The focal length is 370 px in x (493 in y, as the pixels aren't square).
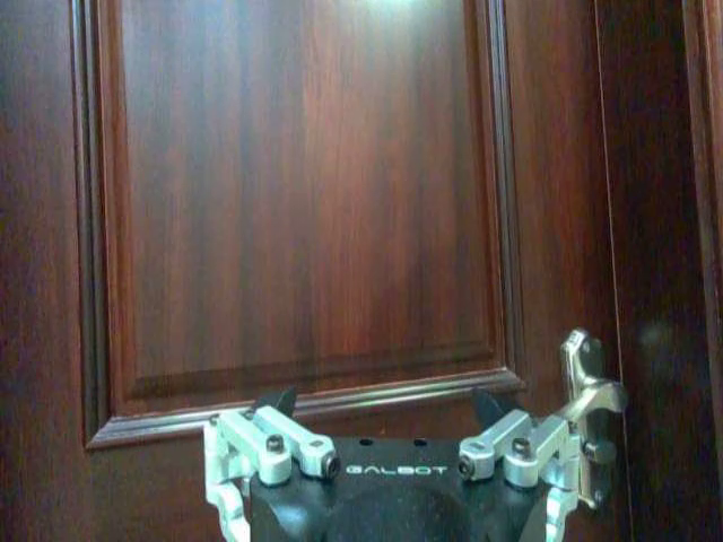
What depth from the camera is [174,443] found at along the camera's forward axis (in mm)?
343

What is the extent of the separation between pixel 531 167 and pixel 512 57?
9.6 cm

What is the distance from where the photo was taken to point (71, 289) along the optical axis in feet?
1.112

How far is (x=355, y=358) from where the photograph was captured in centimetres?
37.4

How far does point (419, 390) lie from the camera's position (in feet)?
1.242

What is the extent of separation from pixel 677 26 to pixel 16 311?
63.2cm

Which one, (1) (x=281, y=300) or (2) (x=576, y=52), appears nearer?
(1) (x=281, y=300)

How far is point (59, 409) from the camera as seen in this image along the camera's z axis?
1.090 ft

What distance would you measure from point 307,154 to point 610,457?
1.282 feet

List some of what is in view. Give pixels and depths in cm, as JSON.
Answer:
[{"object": "handle", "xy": [588, 395], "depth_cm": 35.9}, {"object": "door panel", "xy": [305, 192], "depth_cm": 37.5}]

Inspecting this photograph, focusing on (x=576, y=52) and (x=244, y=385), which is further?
(x=576, y=52)

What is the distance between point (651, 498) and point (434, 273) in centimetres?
27.9

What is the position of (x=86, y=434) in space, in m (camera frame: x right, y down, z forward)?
(-0.259, 0.111, 0.334)

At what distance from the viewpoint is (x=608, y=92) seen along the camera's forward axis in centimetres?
40.4

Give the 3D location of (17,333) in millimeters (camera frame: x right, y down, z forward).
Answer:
(-317, 41, 330)

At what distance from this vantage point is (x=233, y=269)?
362 mm

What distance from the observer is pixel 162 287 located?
0.352 m

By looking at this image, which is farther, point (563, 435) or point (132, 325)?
point (132, 325)
